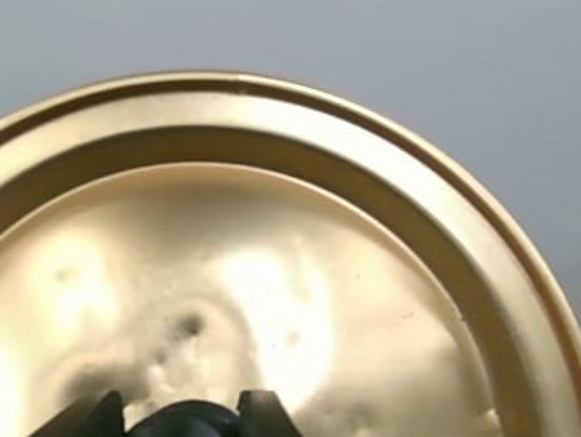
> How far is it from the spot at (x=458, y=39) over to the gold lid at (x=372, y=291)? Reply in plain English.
About 25.9 cm.
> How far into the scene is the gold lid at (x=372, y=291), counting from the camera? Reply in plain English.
Approximately 15.0 cm.
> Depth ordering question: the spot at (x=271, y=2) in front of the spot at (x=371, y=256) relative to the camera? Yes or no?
no
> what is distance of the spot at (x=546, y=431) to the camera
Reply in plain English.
13.4 cm or so.
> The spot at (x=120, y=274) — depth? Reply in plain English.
Its depth is about 14.7 cm.
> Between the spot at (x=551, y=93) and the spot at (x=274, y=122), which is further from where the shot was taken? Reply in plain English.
Looks like the spot at (x=551, y=93).
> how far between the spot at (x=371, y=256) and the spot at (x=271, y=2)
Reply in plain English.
They're about 21.9 cm apart.
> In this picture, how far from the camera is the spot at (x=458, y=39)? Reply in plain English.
Maybe 37.0 cm.
